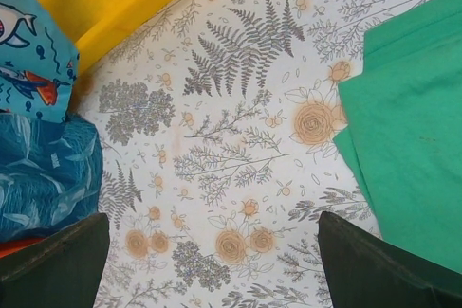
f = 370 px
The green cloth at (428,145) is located twenty-five centimetres from the end effector's fingertips.
